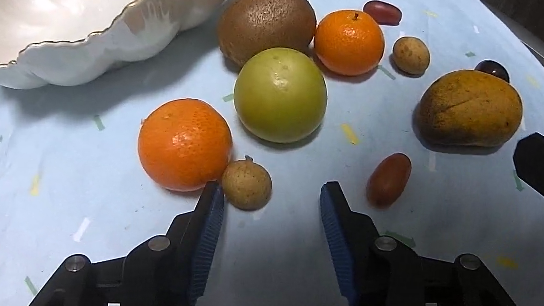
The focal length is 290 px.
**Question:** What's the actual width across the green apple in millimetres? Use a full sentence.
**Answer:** From the image, the width of the green apple is estimated at 46mm.

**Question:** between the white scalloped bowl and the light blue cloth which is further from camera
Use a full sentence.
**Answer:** Given the white scalloped bowl and the light blue cloth, the farther one from the lens is the white scalloped bowl.

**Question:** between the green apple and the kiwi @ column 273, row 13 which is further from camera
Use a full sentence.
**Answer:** Of the green apple and the kiwi @ column 273, row 13, the camera is farther from the kiwi.

